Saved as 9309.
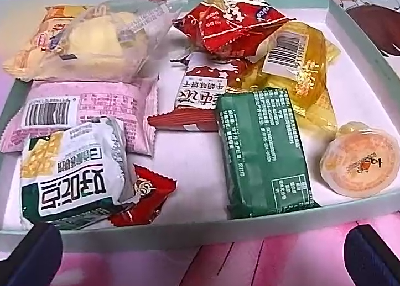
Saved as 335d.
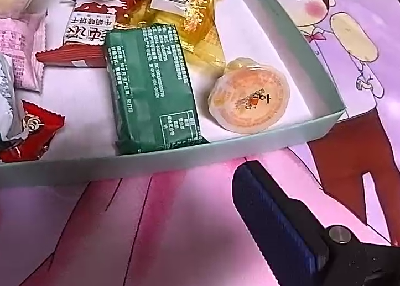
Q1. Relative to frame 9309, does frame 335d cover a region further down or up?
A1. down

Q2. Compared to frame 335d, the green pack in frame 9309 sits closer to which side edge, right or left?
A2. right

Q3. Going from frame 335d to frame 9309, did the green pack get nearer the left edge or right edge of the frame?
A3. right edge

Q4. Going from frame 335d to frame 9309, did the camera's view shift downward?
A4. no

